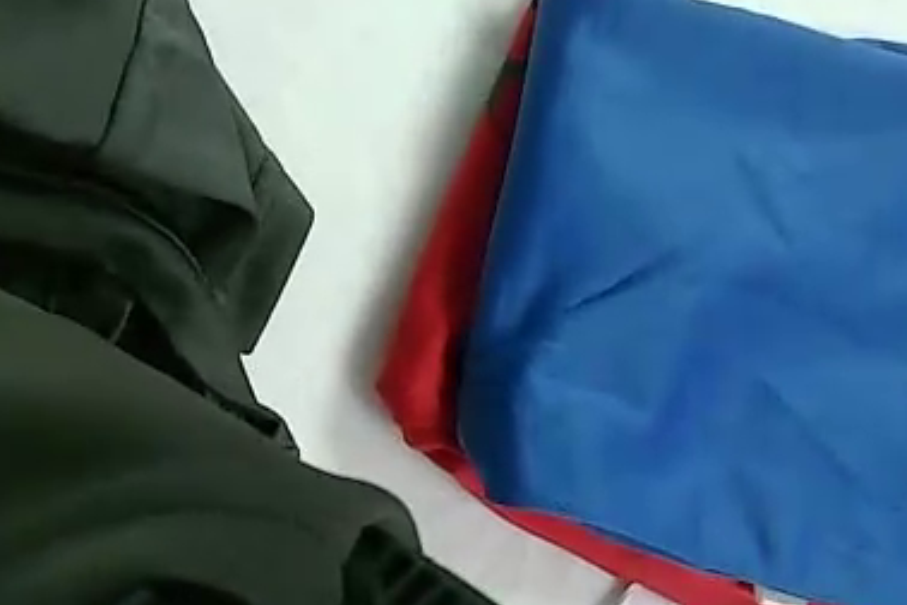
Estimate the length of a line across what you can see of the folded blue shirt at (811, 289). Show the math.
True size ≈ 13.7 cm
Edges: (732, 574), (879, 45)
Size in pixels = √((879 - 732)² + (574 - 45)²) = 549 px
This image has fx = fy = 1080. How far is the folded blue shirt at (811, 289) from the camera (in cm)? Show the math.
Depth = focal length × true size / size in pixels = 1080 × 13.7 / 549 = 27.0 cm
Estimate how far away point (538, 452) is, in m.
0.234
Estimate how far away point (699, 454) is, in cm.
24.6
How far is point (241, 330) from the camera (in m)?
0.259
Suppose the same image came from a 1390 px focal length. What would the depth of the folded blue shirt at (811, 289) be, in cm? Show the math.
Depth = focal length × true size / size in pixels = 1390 × 13.7 / 549 = 34.7 cm
